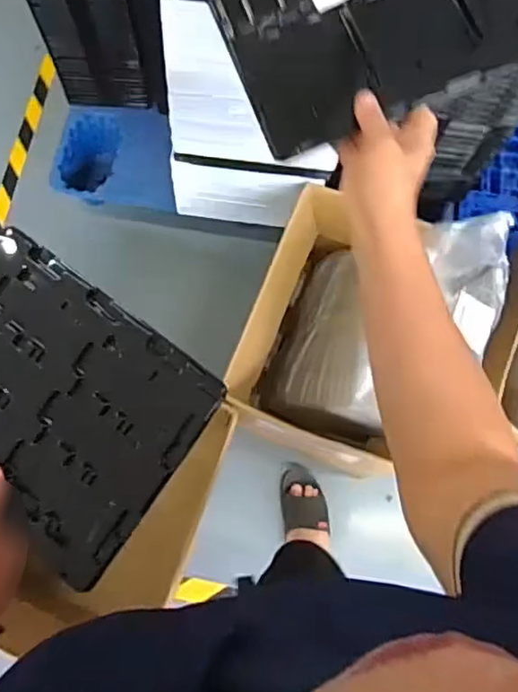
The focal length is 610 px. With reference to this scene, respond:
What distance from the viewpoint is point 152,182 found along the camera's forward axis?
1.564 metres

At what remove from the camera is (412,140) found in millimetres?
493

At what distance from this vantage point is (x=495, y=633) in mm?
336

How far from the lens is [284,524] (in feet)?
4.603

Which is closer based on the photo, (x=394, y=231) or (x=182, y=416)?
(x=394, y=231)

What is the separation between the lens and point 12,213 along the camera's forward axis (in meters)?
1.544

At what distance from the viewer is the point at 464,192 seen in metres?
1.435

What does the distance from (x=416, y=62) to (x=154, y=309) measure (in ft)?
4.129

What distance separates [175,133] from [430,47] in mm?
640

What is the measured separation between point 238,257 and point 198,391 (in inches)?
44.98

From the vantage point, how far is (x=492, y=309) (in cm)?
107.5

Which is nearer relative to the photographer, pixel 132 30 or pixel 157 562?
pixel 157 562

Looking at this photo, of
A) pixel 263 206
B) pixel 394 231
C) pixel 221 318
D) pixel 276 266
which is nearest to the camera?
pixel 394 231

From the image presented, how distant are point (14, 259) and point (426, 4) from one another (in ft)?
1.490

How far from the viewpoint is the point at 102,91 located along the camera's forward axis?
55.24 inches

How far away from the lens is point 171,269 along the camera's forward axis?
1.671 meters

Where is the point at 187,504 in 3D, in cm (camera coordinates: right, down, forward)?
(-12.3, 25.8, 105.2)

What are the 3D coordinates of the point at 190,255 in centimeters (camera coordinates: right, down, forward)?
(-19.5, -25.8, 166.0)

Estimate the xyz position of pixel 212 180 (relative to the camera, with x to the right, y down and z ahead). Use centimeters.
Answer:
(-11.0, -38.7, 136.6)

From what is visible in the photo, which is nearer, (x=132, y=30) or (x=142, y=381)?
(x=142, y=381)

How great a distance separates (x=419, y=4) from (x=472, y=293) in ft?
2.161

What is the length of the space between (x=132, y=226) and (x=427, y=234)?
0.837 meters

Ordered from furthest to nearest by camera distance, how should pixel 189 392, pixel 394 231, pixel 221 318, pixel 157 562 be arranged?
pixel 221 318 > pixel 157 562 > pixel 189 392 > pixel 394 231
